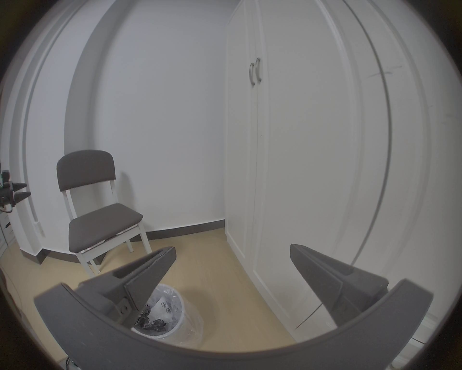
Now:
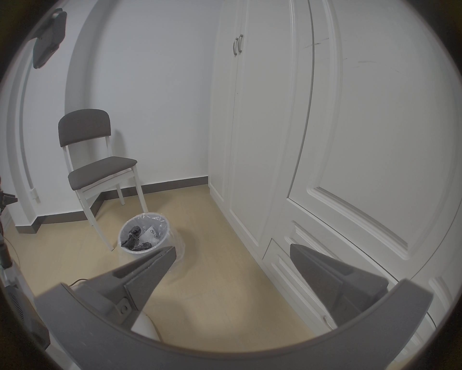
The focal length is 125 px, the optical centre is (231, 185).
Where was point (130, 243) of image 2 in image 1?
[139, 322]
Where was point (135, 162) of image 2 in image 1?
[141, 217]
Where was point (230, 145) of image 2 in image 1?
[254, 200]
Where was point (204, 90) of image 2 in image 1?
[216, 126]
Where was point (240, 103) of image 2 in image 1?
[266, 149]
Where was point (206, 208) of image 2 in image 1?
[223, 260]
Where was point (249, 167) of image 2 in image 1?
[282, 235]
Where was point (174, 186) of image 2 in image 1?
[186, 231]
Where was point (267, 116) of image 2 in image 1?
[313, 177]
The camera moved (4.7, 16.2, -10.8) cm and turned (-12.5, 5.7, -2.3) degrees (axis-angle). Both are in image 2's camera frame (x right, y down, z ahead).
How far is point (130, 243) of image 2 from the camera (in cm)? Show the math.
Match in image 1: (139, 322)
Lens distortion: too large to triangulate
Depth by eye: about 37.4 cm
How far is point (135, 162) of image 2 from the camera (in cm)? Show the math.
Match in image 1: (141, 217)
Lens distortion: too large to triangulate
Depth by eye: about 60.6 cm
